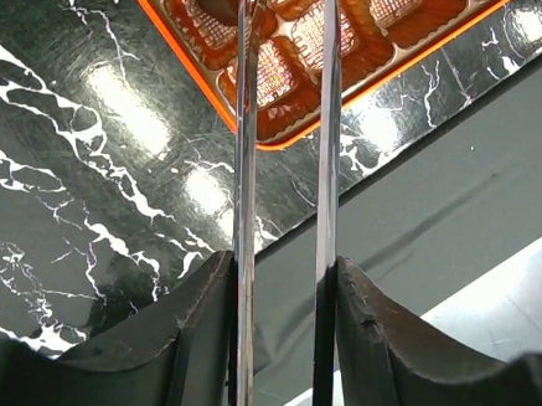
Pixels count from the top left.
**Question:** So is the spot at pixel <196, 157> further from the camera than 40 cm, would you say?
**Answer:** no

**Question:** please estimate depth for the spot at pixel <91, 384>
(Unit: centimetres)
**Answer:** The spot at pixel <91, 384> sits about 4.5 cm away.

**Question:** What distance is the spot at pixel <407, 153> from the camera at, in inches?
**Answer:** About 12.6 in from the camera.

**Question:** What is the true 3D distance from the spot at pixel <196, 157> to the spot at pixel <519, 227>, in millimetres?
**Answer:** The distance is about 240 mm.

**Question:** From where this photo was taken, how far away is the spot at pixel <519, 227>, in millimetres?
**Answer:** That's 350 mm.

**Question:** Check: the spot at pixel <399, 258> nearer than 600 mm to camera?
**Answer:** yes

